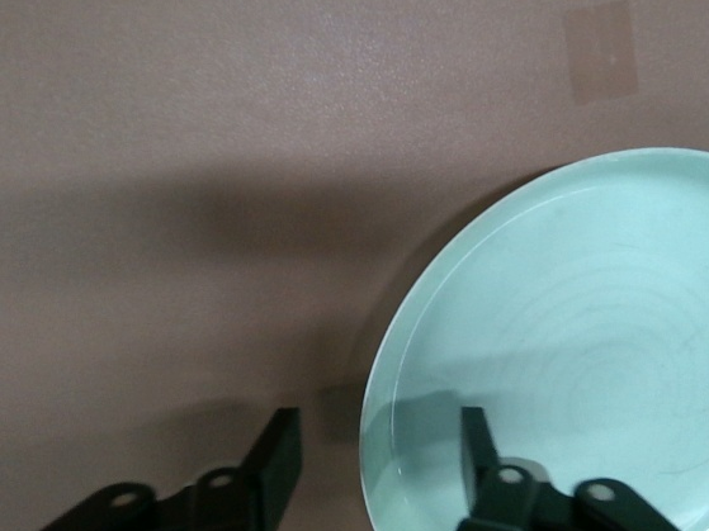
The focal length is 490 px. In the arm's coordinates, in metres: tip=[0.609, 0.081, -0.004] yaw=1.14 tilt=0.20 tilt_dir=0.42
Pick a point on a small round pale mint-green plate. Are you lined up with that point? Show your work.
Small round pale mint-green plate: at (618, 311)
Spot straight below the gripper: (379, 433)
Error right in the image ≈ 0.087 m
Error up in the image ≈ 0.034 m
Image right, in the arm's axes = (cos(yaw), sin(yaw)) = (cos(1.14), sin(1.14)) = (0.418, 0.909)
Image up, in the arm's axes = (-sin(yaw), cos(yaw)) = (-0.909, 0.418)
Move = error right × image right + error up × image up = 0.087 × (0.418, 0.909) + 0.034 × (-0.909, 0.418) = (0.005, 0.093) m
Target = tip + move = (0.609, 0.081) + (0.005, 0.093) = (0.614, 0.174) m
Length of the move = √(0.005² + 0.093²) = 0.093 m
Lined up (within 0.02 m)? 0.093 ≥ 0.02, so no
